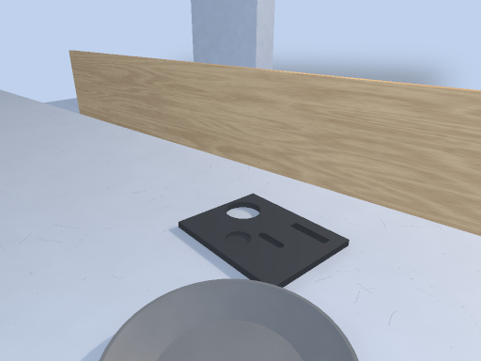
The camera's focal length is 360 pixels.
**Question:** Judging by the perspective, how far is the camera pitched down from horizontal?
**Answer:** Roughly 24°

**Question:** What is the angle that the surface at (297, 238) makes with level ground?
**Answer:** Roughly 1°

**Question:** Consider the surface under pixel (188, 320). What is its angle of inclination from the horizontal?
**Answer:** Roughly 28°

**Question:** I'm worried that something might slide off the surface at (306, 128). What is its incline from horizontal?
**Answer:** Roughly 90°

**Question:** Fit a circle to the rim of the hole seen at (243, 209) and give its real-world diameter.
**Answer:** Roughly 4.6 cm

